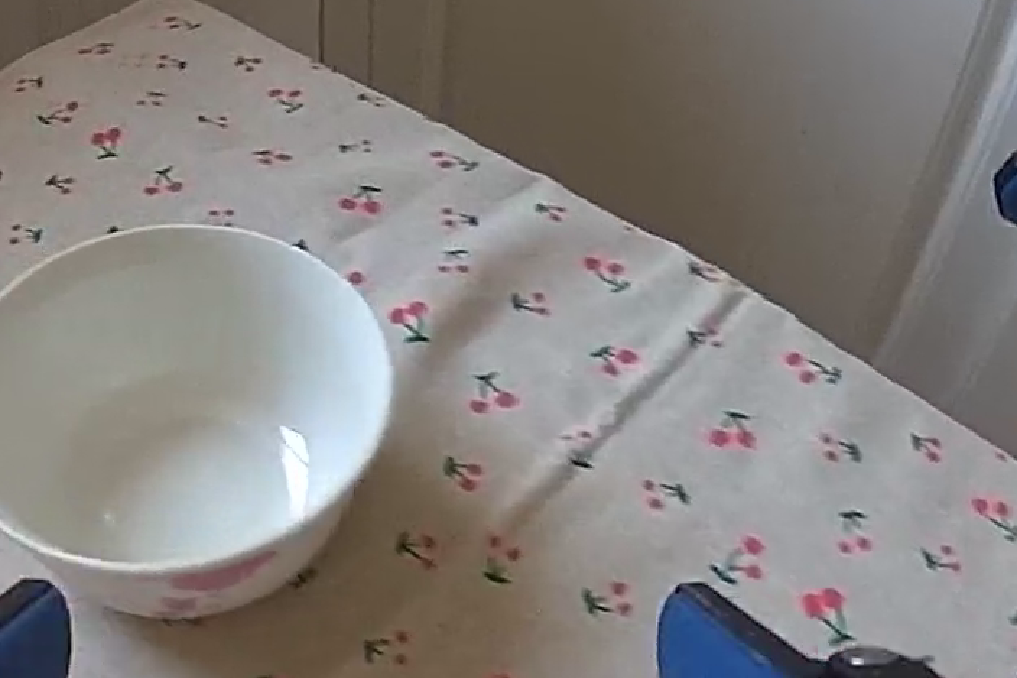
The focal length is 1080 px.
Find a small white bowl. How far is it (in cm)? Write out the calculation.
Pixel: (165, 411)
Edge pixels: (36, 554), (311, 256)
Span in pixels = √((311 − 36)² + (554 − 256)²) = 405 px
True span ≈ 10.7 cm
Depth = focal length × true span / span in pixels = 1080 × 10.7 / 405 = 28.5 cm
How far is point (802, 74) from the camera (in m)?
0.686
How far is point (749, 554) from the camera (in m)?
0.284
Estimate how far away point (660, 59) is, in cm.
76.4
